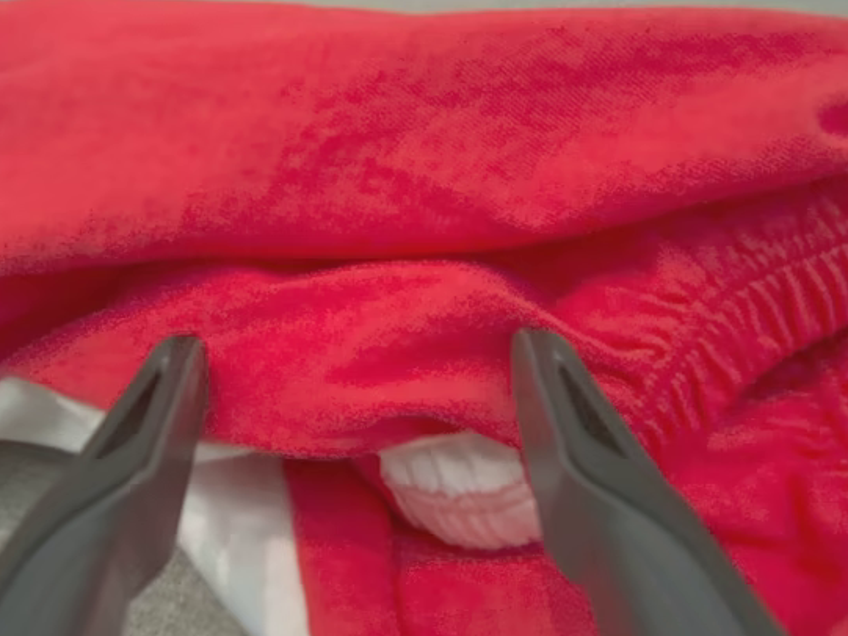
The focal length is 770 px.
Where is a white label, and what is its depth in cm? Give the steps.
Pixel: (464, 489)
Edge pixels: (445, 436), (473, 549)
Size in the image = sqrt((473 - 445)^2 + (549 - 436)^2) = 116 px
Physical size: about 1.9 cm
Depth = focal length * physical size / size in the image = 770 * 1.9 / 116 = 12.6 cm
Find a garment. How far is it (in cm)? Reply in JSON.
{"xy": [427, 201], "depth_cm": 11.8}
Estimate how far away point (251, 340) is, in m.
0.118
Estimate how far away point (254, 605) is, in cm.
11.7
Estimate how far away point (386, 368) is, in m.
0.113
